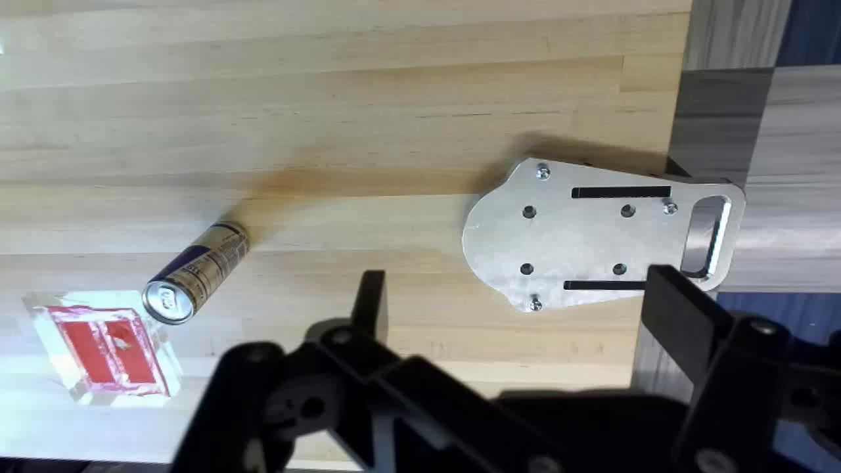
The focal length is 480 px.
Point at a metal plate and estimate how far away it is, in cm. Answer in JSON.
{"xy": [576, 240], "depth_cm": 52.2}
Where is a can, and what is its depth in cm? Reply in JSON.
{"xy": [176, 293], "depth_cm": 45.5}
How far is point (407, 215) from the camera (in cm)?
54.0
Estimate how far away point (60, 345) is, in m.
0.69
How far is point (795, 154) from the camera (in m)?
1.21
